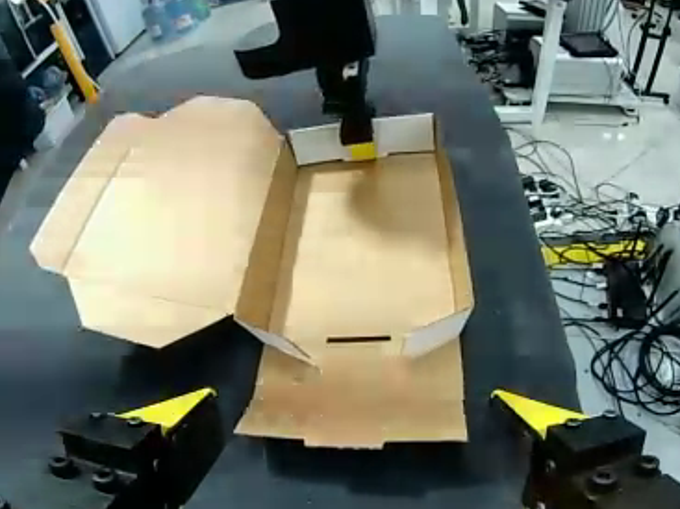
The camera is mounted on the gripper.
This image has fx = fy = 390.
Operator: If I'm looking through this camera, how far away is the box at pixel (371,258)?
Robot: 30 centimetres
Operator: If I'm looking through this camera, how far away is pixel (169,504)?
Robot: 7 centimetres
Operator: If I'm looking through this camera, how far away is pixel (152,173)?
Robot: 29 centimetres
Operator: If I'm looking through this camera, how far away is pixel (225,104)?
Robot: 35 centimetres
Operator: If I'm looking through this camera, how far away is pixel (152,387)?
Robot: 26 centimetres
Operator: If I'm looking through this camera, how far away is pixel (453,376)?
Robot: 23 centimetres
